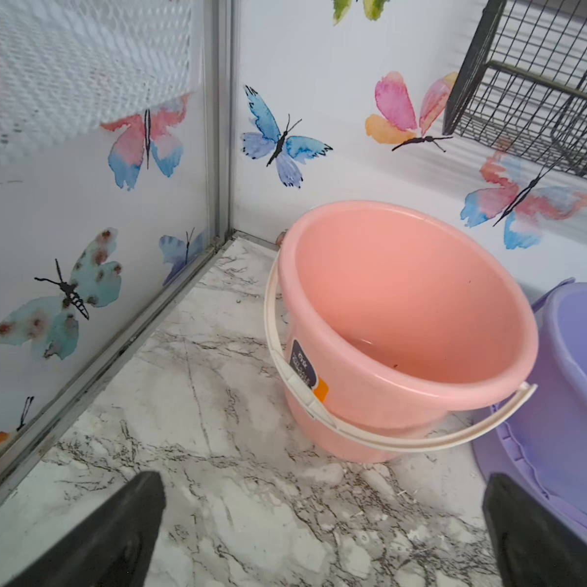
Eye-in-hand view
With the gripper as reference, the bucket at column 413, row 325 sits to the right.
